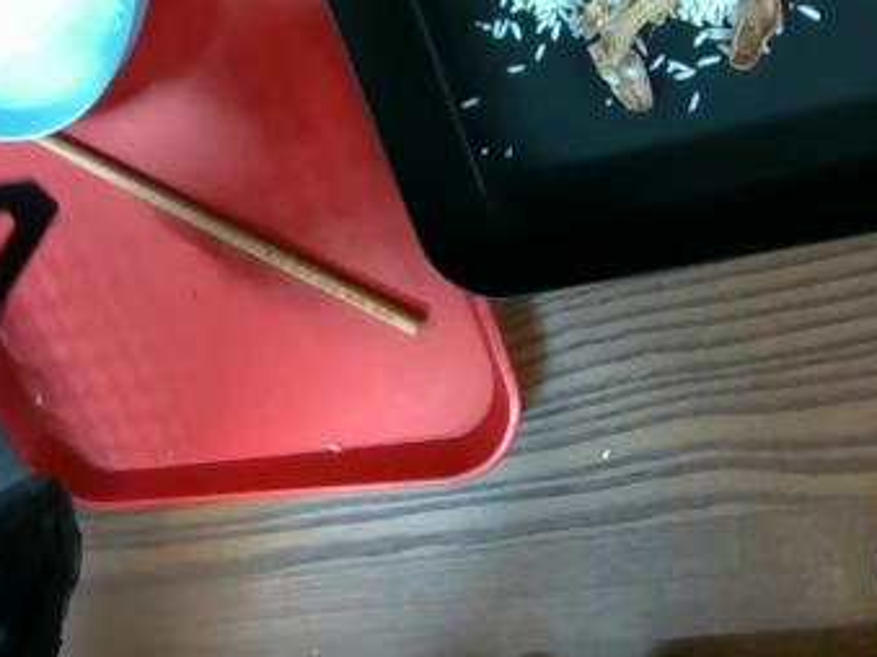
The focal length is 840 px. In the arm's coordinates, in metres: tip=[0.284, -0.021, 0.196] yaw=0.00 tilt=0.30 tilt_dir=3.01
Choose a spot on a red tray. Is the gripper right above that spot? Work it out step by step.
Red tray: at (190, 381)
Where the gripper would land: (667, 92)
Offset right in the image ≈ -0.212 m
Offset up in the image ≈ -0.160 m
Image right, in the arm's axes = (cos(yaw), sin(yaw)) = (cos(0.00), sin(0.00)) = (1.000, 0.000)
Image up, in the arm's axes = (-sin(yaw), cos(yaw)) = (0.000, 1.000)
Move = offset right · image right + offset up · image up = -0.212 · (1.000, 0.000) + (-0.160) · (0.000, 1.000) = (-0.212, -0.160) m
New position = tip + move = (0.284, -0.021) + (-0.212, -0.160) = (0.072, -0.181) m
Length of the move = √((-0.212)² + (-0.160)²) = 0.266 m
Lined up (within 0.02 m)? 0.266 ≥ 0.02, so no
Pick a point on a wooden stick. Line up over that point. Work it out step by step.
Wooden stick: at (128, 182)
Where the gripper would land: (667, 92)
Offset right in the image ≈ -0.224 m
Offset up in the image ≈ -0.058 m
Image right, in the arm's axes = (cos(yaw), sin(yaw)) = (cos(0.00), sin(0.00)) = (1.000, 0.000)
Image up, in the arm's axes = (-sin(yaw), cos(yaw)) = (0.000, 1.000)
Move = offset right · image right + offset up · image up = -0.224 · (1.000, 0.000) + (-0.058) · (0.000, 1.000) = (-0.224, -0.058) m
New position = tip + move = (0.284, -0.021) + (-0.224, -0.058) = (0.060, -0.079) m
Length of the move = √((-0.224)² + (-0.058)²) = 0.231 m
Lined up before the move (within 0.02 m)? 0.231 ≥ 0.02, so no
